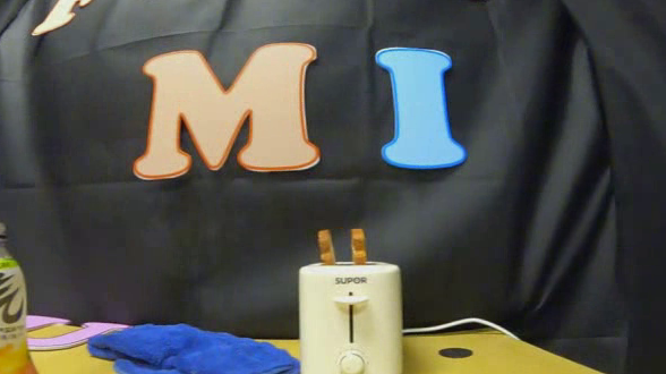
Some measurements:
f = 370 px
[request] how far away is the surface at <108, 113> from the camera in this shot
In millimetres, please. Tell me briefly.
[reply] The surface at <108, 113> is at a depth of 694 mm.
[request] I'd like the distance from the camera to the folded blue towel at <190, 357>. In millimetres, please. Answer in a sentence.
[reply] The folded blue towel at <190, 357> appears at a camera distance of 404 mm.
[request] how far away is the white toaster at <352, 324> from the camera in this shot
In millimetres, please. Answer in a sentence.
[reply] From the look of it, the white toaster at <352, 324> is 385 mm from the camera.
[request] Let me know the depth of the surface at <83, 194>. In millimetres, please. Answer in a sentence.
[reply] The range from the camera to the surface at <83, 194> is 662 mm.
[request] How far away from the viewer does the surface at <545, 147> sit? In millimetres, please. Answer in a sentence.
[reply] Measured from the camera, the surface at <545, 147> is 643 mm away.
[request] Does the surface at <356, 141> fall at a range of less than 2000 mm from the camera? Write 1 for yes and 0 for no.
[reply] 1
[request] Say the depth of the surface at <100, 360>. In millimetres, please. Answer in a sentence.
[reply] The range from the camera to the surface at <100, 360> is 422 mm.
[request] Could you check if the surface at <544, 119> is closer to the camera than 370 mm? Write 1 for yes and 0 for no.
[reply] 0
